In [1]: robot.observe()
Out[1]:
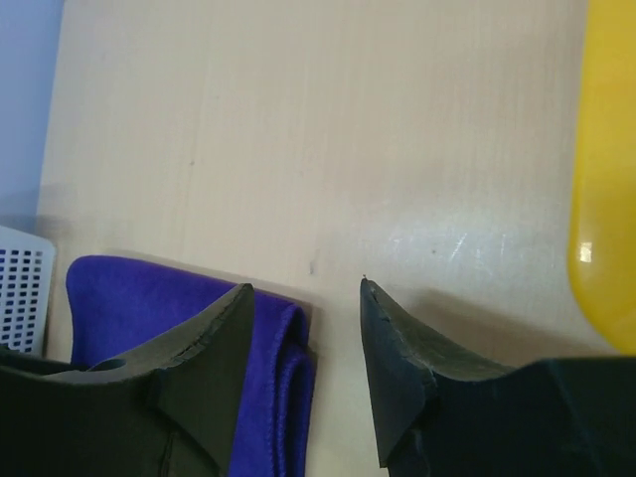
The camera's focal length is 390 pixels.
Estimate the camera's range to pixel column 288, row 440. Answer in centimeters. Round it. Pixel column 288, row 440 appears at a camera distance of 18 centimeters.
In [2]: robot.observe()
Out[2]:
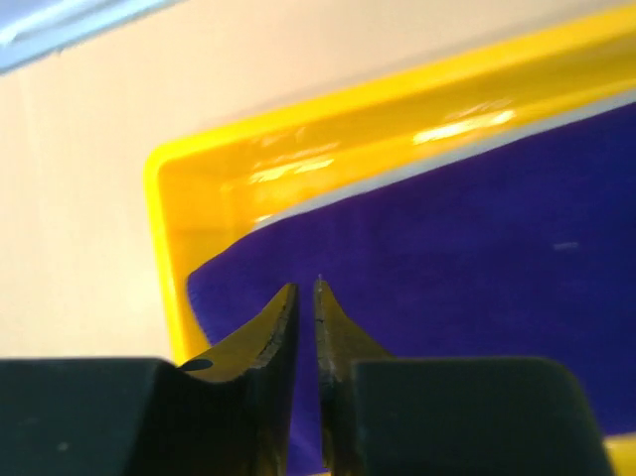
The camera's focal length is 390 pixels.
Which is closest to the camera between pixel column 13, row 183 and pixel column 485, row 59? Out of pixel column 13, row 183 and pixel column 485, row 59, closest to the camera is pixel column 485, row 59.
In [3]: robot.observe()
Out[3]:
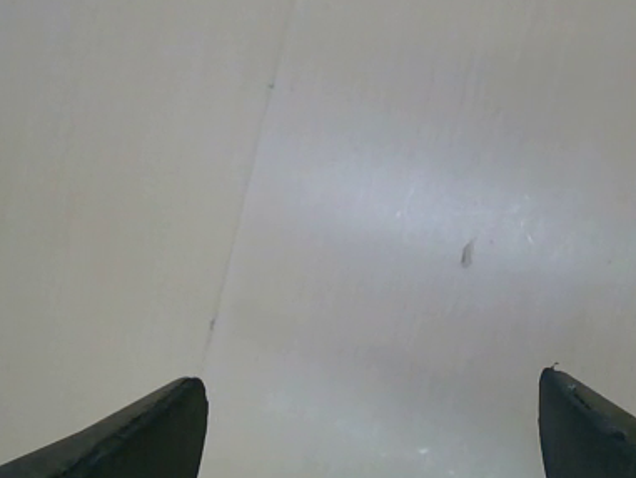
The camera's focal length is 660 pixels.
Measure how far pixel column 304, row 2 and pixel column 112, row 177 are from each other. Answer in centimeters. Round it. The 3D distance between pixel column 304, row 2 and pixel column 112, row 177 comes to 17 centimeters.
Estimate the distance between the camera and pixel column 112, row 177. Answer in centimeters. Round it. The depth of pixel column 112, row 177 is 45 centimeters.
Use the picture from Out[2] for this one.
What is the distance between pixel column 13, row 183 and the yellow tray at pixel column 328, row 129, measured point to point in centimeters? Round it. The actual distance between pixel column 13, row 183 and the yellow tray at pixel column 328, row 129 is close to 31 centimeters.
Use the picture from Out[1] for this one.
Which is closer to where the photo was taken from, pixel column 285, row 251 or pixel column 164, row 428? In the depth comparison of pixel column 285, row 251 and pixel column 164, row 428, the closer one is pixel column 164, row 428.
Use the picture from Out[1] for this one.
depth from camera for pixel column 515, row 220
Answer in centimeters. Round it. The camera's distance to pixel column 515, row 220 comes out to 14 centimeters.
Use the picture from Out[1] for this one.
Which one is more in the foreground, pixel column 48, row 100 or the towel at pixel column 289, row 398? Of pixel column 48, row 100 and the towel at pixel column 289, row 398, the camera is closer to the towel at pixel column 289, row 398.
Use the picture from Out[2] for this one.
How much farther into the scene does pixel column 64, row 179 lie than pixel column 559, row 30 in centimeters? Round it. Relative to pixel column 559, row 30, pixel column 64, row 179 is further back by 16 centimeters.
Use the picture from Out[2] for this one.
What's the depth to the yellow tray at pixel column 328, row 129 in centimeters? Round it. From where the picture was taken, the yellow tray at pixel column 328, row 129 is about 20 centimeters away.
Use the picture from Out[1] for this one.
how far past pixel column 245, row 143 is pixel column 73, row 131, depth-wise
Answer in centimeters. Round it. Compared with pixel column 245, row 143, pixel column 73, row 131 is farther from the lens by 31 centimeters.
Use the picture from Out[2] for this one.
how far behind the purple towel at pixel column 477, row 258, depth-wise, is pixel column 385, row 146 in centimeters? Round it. The additional distance from the camera to pixel column 385, row 146, beyond the purple towel at pixel column 477, row 258, is 4 centimeters.
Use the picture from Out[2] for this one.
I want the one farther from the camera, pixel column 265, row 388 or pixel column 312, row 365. Comparing how far pixel column 265, row 388 and pixel column 312, row 365 are from the camera, the farther is pixel column 312, row 365.
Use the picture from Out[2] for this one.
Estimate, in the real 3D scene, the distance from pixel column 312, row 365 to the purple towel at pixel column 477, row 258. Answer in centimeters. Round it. The Euclidean distance from pixel column 312, row 365 to the purple towel at pixel column 477, row 258 measures 10 centimeters.
